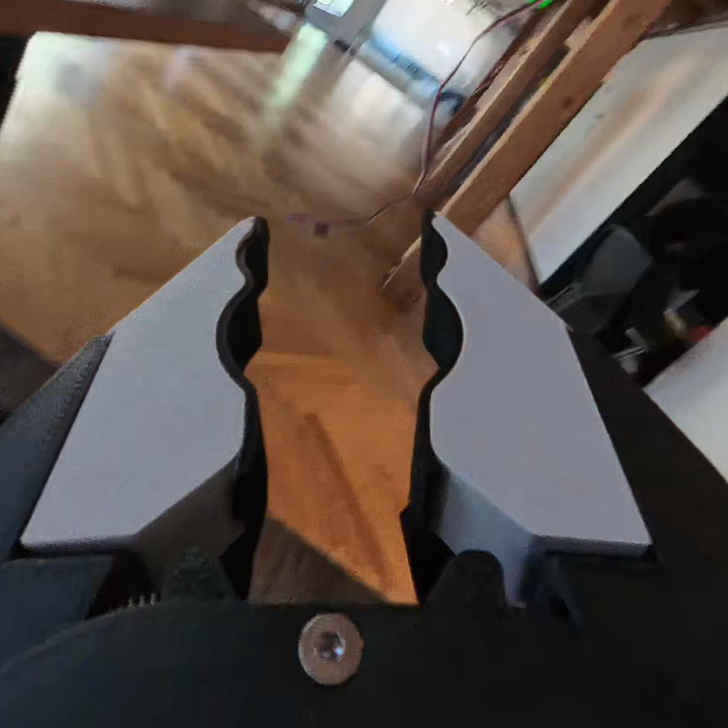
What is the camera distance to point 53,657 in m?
0.054

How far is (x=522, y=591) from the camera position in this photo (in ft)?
0.238

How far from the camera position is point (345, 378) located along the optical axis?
2.176m

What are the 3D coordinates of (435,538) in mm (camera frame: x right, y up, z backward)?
(71, -169, -601)

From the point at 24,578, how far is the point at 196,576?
0.019 m

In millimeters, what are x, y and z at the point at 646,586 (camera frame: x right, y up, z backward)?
(30, -23, -65)

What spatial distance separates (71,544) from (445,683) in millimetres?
43

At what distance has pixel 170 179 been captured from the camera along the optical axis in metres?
2.412

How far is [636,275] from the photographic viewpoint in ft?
8.727

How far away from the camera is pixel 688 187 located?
4546mm

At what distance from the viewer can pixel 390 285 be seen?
2.928 meters

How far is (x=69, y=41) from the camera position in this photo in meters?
2.788

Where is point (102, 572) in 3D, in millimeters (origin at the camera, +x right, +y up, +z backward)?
(-29, -22, -64)

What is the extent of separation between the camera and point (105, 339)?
92 mm
